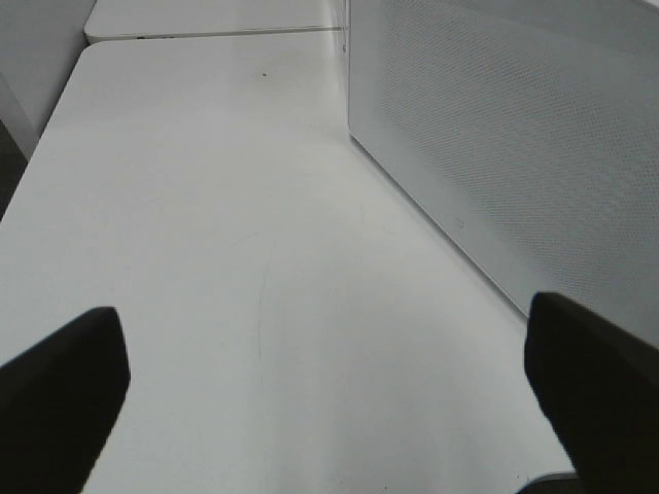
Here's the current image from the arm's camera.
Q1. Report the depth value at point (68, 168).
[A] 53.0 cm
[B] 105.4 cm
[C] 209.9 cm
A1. A

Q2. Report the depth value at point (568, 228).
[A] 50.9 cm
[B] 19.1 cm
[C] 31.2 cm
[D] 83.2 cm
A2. C

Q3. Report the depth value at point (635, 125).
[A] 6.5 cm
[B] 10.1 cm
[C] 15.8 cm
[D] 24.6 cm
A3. D

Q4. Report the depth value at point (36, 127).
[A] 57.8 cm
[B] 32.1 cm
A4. A

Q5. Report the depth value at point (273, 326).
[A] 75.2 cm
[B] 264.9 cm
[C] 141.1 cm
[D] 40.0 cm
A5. D

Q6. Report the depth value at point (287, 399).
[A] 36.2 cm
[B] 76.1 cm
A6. A

